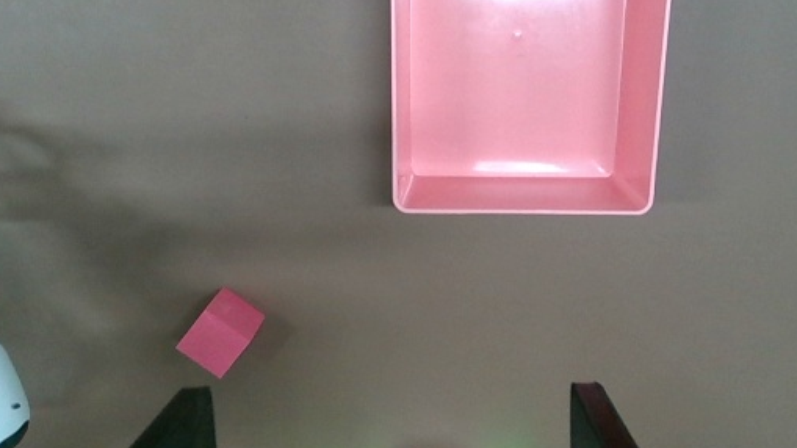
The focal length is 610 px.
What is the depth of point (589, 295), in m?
0.69
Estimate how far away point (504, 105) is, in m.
0.64
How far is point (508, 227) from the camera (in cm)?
67.5
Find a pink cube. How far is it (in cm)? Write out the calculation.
Position in the image: (229, 325)
Edges: (199, 362), (245, 303)
Apparent span = √((245 - 199)² + (362 - 303)²) = 75 px
Real span ≈ 7.8 cm
Distance = focal length · real span / apparent span = 610 · 7.8 / 75 = 63.4 cm
